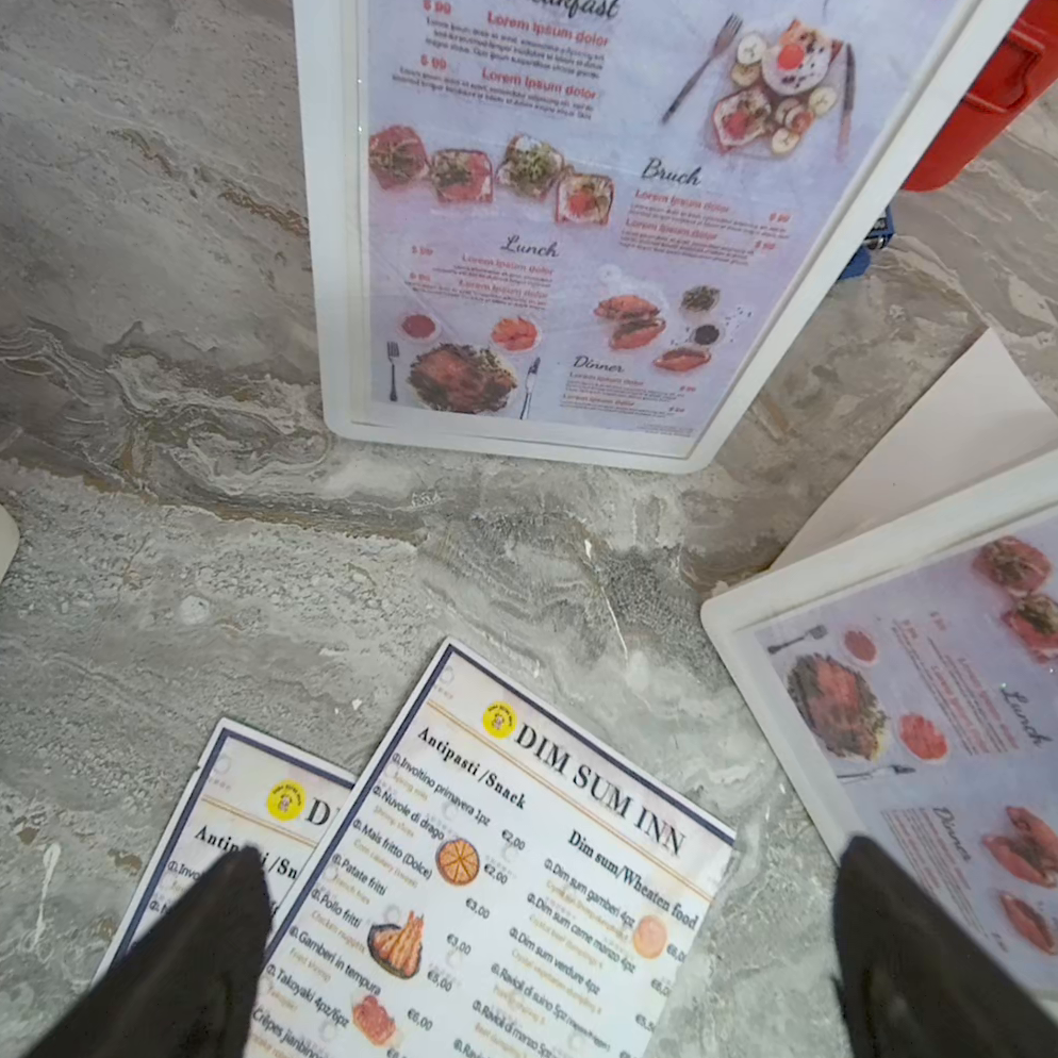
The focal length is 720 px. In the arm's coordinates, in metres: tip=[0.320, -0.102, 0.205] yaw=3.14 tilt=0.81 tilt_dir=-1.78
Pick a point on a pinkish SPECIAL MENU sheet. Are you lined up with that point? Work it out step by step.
Pinkish SPECIAL MENU sheet: at (662, 15)
Spot straight below the gripper: (447, 774)
Error right in the picture ≈ 0.031 m
Error up in the picture ≈ 0.163 m
Picture right, in the arm's axes = (cos(yaw), sin(yaw)) = (cos(3.14), sin(3.14)) = (-1.000, 0.002)
Picture up, in the arm's axes = (-sin(yaw), cos(yaw)) = (-0.002, -1.000)
Move = error right × picture right + error up × picture up = 0.031 × (-1.000, 0.002) + 0.163 × (-0.002, -1.000) = (-0.031, -0.163) m
Target = tip + move = (0.320, -0.102) + (-0.031, -0.163) = (0.289, -0.265) m
Length of the move = √((-0.031)² + (-0.163)²) = 0.166 m
Lined up (within 0.02 m)? 0.166 ≥ 0.02, so no
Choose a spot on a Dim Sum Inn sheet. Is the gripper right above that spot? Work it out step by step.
Dim Sum Inn sheet: at (498, 902)
Spot straight below the gripper: (447, 774)
Error right in the picture ≈ 0.020 m
Error up in the picture ≈ -0.041 m
Picture right, in the arm's axes = (cos(yaw), sin(yaw)) = (cos(3.14), sin(3.14)) = (-1.000, 0.002)
Picture up, in the arm's axes = (-sin(yaw), cos(yaw)) = (-0.002, -1.000)
Move = error right × picture right + error up × picture up = 0.020 × (-1.000, 0.002) + (-0.041) × (-0.002, -1.000) = (-0.020, 0.041) m
Target = tip + move = (0.320, -0.102) + (-0.020, 0.041) = (0.300, -0.061) m
Length of the move = √((-0.020)² + 0.041²) = 0.046 m
Lined up (within 0.02 m)? 0.046 ≥ 0.02, so no
